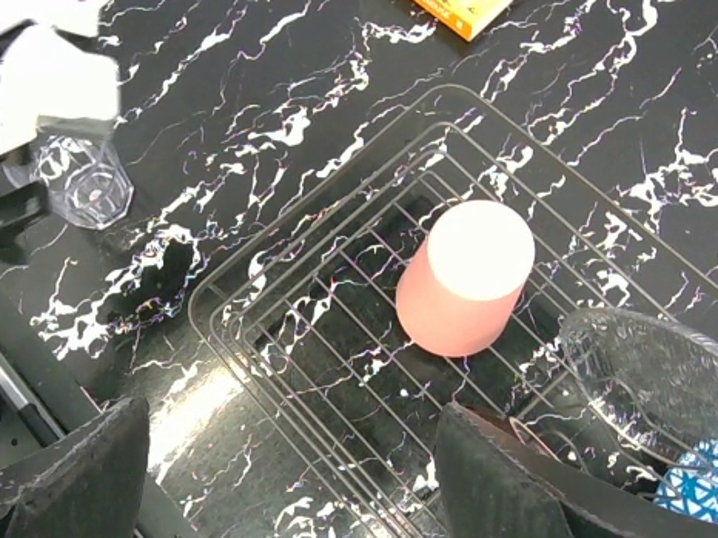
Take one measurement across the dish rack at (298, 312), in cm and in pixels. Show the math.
Actual size ≈ 33.5 cm
Edge pixels: (321, 478), (633, 214)
Apparent size = √((633 − 321)² + (478 − 214)²) = 409 px
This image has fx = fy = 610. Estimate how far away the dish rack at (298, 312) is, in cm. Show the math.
Depth = focal length × actual size ÷ apparent size = 610 × 33.5 ÷ 409 = 50.0 cm
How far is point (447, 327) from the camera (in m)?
0.409
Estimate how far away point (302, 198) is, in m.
0.529
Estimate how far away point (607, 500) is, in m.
0.085
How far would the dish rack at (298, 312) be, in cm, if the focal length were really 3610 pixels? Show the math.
Depth = focal length × actual size ÷ apparent size = 3610 × 33.5 ÷ 409 = 295.7 cm
